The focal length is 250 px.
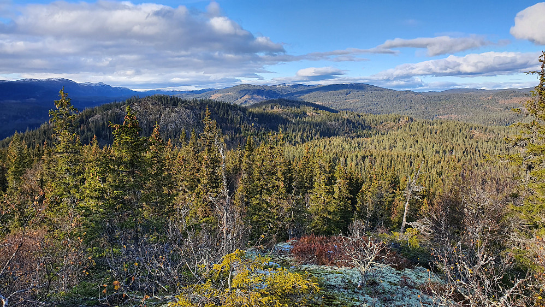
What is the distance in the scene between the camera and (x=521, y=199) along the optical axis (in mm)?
20703

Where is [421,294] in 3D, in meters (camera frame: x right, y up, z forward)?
(5.83, -5.53, 9.61)

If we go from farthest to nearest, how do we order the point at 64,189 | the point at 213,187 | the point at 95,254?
the point at 213,187 → the point at 64,189 → the point at 95,254

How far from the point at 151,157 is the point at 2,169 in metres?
44.7

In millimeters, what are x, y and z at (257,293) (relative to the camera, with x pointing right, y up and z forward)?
(-290, -2708, 4742)

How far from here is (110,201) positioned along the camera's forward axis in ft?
54.4

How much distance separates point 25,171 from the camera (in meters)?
39.1

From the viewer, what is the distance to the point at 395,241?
835 inches

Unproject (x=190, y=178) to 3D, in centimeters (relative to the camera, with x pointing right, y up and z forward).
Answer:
(-1113, -346, 3344)

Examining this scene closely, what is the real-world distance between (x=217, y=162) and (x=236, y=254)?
2486 centimetres

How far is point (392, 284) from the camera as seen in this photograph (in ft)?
34.9

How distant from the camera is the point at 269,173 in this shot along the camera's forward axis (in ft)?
108

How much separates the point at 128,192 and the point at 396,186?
197 feet

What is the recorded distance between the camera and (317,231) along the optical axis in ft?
105

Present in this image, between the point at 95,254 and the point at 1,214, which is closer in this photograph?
the point at 1,214

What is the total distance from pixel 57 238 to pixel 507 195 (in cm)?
3505

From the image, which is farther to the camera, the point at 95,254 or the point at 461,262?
the point at 95,254

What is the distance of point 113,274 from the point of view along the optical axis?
9.32 metres

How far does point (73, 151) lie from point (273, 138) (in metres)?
20.9

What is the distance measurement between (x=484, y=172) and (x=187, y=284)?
61.1 m

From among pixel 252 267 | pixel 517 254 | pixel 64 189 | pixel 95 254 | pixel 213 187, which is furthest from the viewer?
pixel 213 187

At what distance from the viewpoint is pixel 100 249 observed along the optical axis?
13.7 meters

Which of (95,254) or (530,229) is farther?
(530,229)
